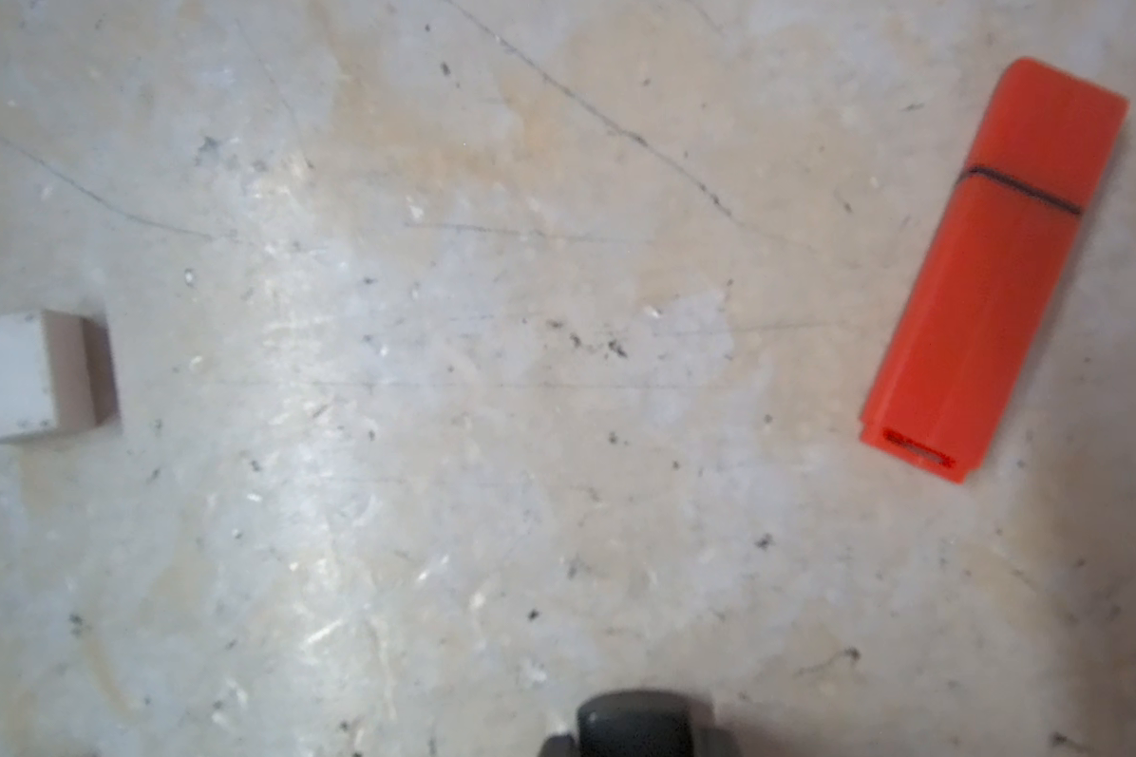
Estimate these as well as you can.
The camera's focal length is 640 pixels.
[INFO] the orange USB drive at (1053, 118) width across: 2 cm
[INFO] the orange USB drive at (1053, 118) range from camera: 9 cm
